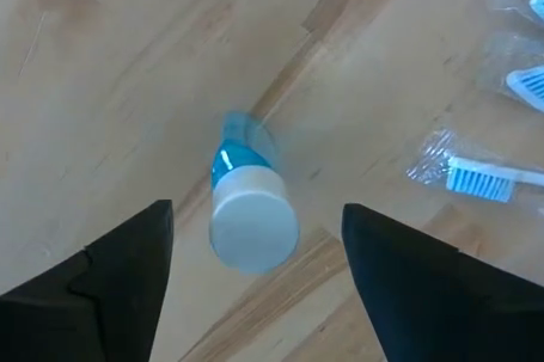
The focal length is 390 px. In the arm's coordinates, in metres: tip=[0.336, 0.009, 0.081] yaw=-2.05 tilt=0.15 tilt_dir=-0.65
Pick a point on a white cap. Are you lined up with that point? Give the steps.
White cap: at (246, 209)
Spot straight below the gripper: (259, 219)
Gap right in the image ≈ -0.004 m
Gap up in the image ≈ 0.008 m
Image right, in the arm's axes = (cos(yaw), sin(yaw)) = (cos(-2.05), sin(-2.05)) = (-0.461, -0.887)
Image up, in the arm's axes = (-sin(yaw), cos(yaw)) = (0.887, -0.461)
Move = gap right × image right + gap up × image up = -0.004 × (-0.461, -0.887) + 0.008 × (0.887, -0.461) = (0.009, 0.000) m
Goal = tip + move = (0.336, 0.009) + (0.009, 0.000) = (0.345, 0.009) m
Length of the move = √(0.009² + 0.000²) = 0.009 m
Lined up (within 0.02 m)? 0.009 < 0.02, so yes
